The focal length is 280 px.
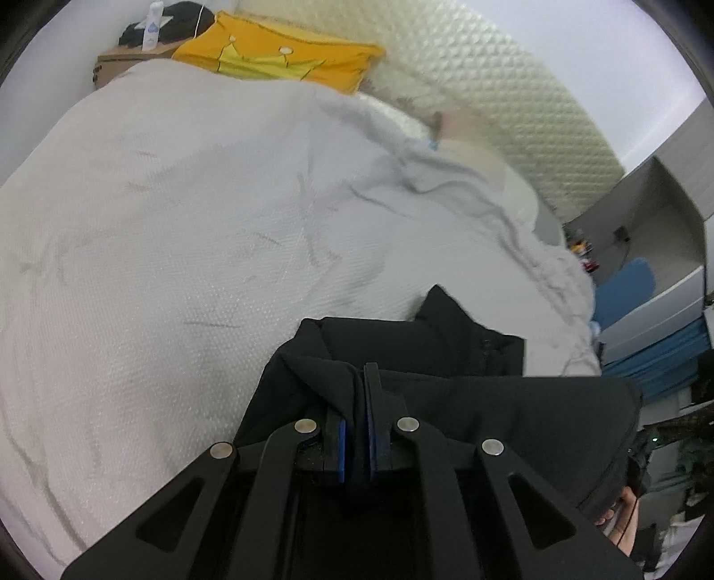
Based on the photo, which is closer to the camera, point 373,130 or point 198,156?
point 198,156

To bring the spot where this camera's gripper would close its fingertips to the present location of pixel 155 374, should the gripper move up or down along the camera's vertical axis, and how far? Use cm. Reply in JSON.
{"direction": "down", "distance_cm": 4.4}

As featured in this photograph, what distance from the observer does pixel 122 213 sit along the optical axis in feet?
0.89

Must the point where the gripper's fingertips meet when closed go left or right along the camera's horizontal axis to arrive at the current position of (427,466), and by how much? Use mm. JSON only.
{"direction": "right", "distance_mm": 20}

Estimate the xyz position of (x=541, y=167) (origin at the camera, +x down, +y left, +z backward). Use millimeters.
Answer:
(-559, -804, -858)

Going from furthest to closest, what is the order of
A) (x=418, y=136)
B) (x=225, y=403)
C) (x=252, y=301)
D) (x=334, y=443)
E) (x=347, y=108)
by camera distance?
1. (x=418, y=136)
2. (x=347, y=108)
3. (x=252, y=301)
4. (x=225, y=403)
5. (x=334, y=443)

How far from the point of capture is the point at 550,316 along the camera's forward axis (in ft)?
2.00

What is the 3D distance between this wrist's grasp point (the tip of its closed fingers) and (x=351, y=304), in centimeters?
24.5

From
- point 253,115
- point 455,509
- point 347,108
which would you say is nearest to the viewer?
point 455,509

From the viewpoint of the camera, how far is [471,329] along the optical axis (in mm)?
386

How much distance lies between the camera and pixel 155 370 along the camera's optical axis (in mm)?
229

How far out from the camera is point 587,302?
0.78 metres

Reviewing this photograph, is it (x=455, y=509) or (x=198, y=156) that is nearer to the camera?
(x=455, y=509)

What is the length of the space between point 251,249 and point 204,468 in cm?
31.4

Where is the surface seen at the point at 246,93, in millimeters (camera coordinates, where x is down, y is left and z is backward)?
(-421, 214, -414)

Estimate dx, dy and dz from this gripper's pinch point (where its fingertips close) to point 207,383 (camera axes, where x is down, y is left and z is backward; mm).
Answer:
(53, 151, -120)

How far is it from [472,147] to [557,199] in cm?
63.1

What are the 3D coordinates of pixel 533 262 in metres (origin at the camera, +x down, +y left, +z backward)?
(-0.104, -0.504, -0.638)

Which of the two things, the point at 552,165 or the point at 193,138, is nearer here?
the point at 193,138

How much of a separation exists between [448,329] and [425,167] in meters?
0.37

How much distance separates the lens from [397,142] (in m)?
0.48

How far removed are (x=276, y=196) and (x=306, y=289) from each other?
150 millimetres

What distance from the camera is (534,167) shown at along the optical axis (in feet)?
2.85

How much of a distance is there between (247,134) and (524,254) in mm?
697

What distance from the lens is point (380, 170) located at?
0.48m

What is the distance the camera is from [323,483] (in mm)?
67

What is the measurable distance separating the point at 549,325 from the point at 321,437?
732 millimetres
